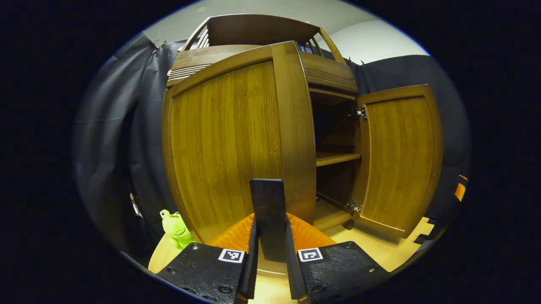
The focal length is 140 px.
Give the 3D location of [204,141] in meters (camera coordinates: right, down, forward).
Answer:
(-0.092, -0.021, 0.173)

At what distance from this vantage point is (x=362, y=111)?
30.4 cm

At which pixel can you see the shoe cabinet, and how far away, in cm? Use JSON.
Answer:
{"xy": [333, 139], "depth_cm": 46.2}

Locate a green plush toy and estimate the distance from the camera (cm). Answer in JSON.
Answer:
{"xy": [176, 229], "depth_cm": 28.8}

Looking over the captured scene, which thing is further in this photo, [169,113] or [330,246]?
[169,113]

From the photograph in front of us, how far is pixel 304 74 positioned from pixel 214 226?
287mm

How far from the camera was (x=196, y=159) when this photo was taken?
0.18 meters

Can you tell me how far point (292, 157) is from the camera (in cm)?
13.7

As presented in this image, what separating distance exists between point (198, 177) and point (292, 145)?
15.0 centimetres

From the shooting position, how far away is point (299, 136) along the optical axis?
133mm

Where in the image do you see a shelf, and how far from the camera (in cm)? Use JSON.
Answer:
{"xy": [338, 158], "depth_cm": 32.5}

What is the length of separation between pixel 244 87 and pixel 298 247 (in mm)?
193

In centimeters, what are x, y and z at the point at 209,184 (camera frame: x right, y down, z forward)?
(-9.0, 5.0, 17.9)

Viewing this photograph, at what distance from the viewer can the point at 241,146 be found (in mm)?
157

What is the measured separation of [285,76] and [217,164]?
0.15m

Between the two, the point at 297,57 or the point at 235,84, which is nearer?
the point at 297,57

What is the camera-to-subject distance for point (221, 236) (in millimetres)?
85

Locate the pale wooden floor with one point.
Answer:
(392, 253)

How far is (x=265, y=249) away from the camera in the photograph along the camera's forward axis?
0.386 ft

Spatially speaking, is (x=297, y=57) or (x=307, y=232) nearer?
(x=307, y=232)

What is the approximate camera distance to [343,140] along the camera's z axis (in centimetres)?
41.3
